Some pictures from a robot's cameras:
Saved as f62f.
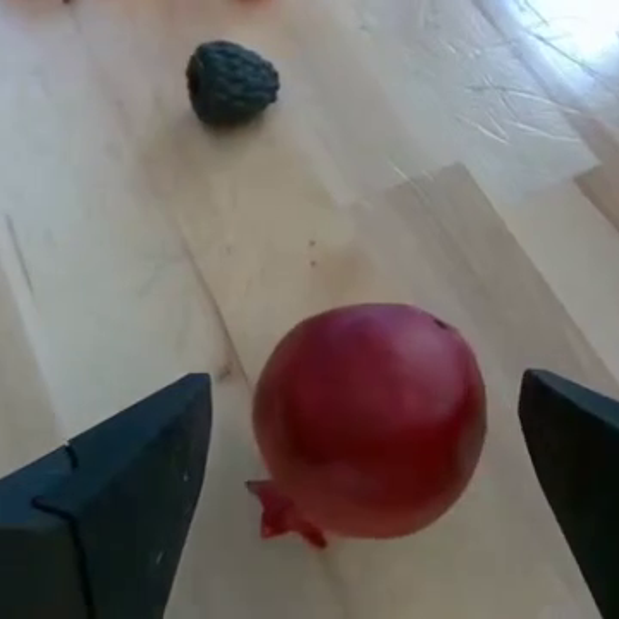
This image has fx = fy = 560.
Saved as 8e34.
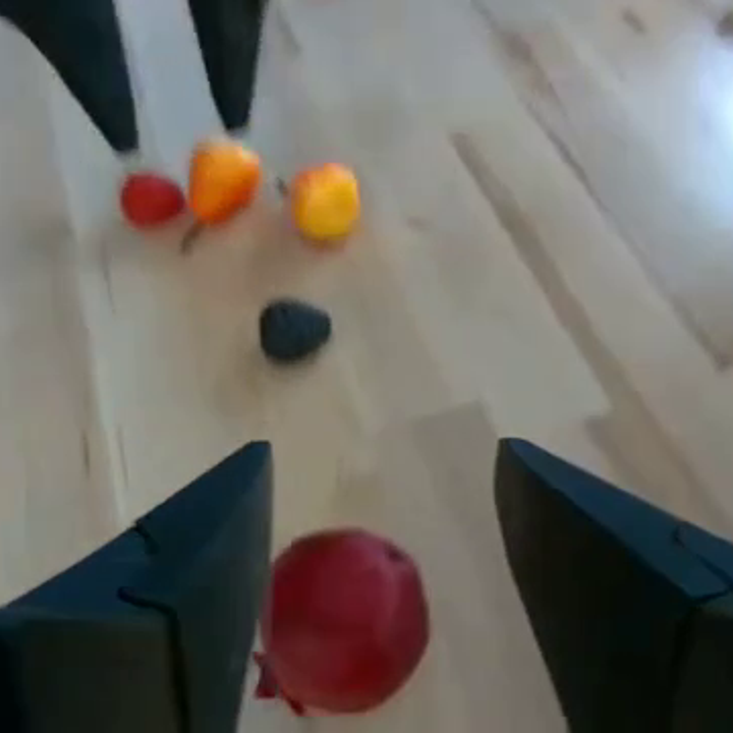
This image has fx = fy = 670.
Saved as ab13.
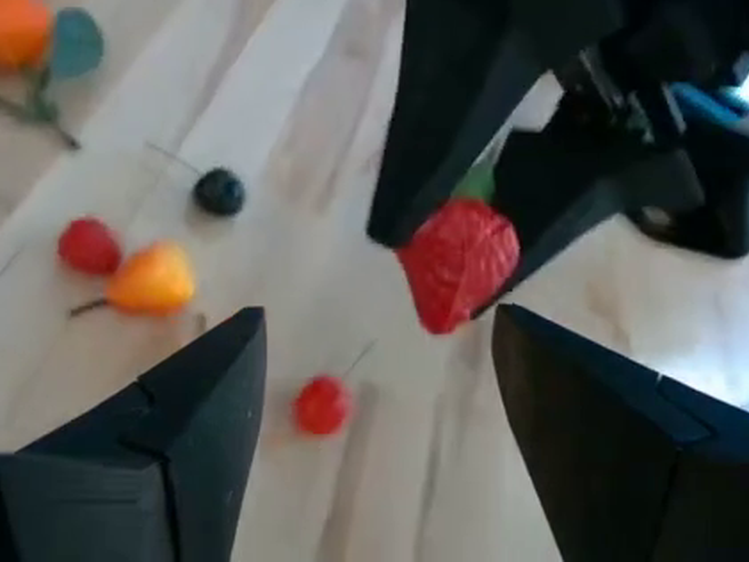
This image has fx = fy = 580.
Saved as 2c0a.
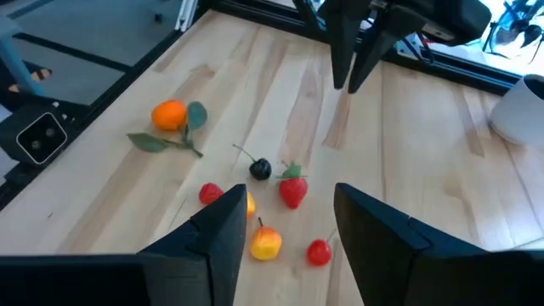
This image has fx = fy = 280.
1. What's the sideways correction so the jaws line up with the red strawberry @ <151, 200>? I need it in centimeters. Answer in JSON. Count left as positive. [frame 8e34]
{"left_cm": 8.9}
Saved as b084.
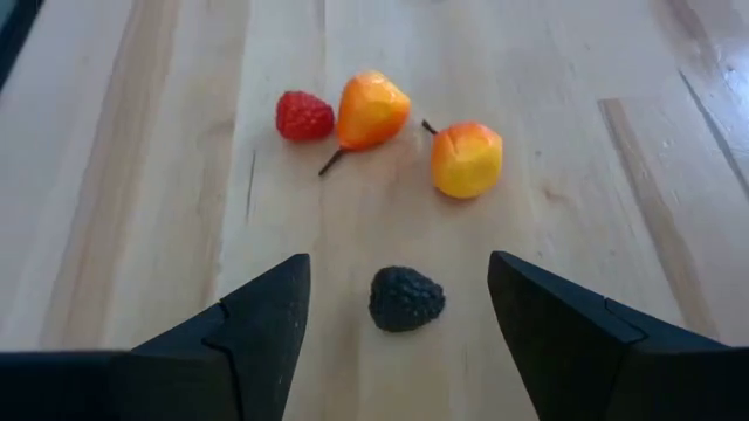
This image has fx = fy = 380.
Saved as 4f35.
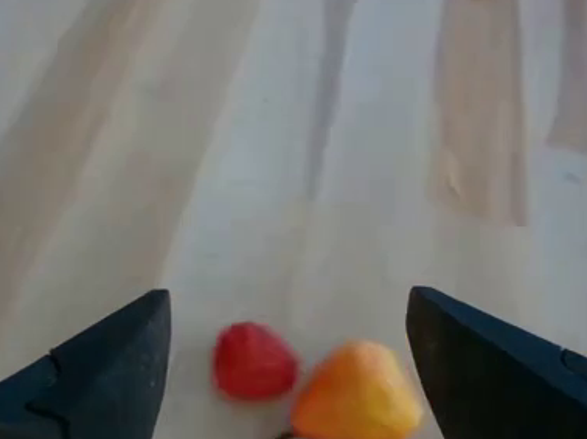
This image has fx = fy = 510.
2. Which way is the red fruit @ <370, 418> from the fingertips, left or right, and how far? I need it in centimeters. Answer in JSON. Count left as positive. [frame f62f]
{"left_cm": 0.3}
